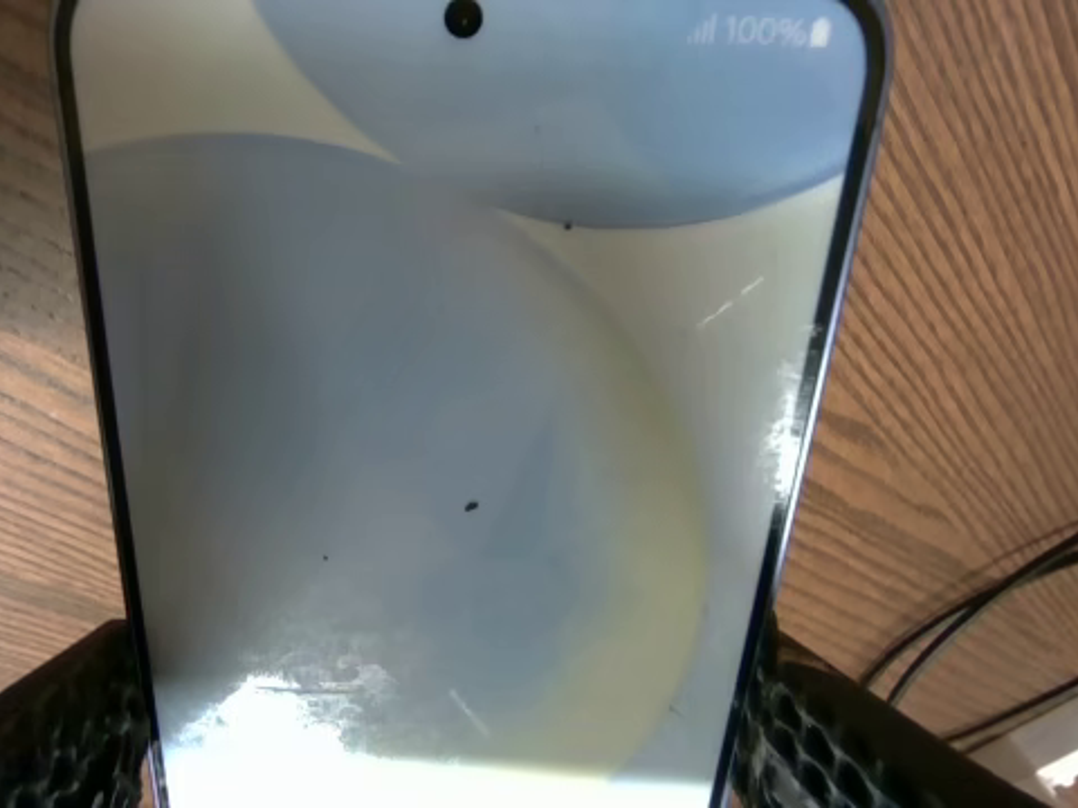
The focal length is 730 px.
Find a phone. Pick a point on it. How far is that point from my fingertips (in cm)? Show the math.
Where the fingertips would meet: at (448, 663), depth: about 9.5 cm
Phone: at (466, 223), depth: about 6.6 cm
Forward = object depth - fingertip depth = 6.6 - 9.5 = -2.9 cm
Right of the fingertips: about 0.2 cm
Down from the fingertips: about -5.0 cm
Total distance = sqrt(forward^2 + right^2 + down^2) = sqrt((-2.9)^2 + 0.2^2 + (-5.0)^2) = 5.8 cm
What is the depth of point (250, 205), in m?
0.07
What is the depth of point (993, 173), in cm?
18.6
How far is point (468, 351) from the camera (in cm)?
7.1
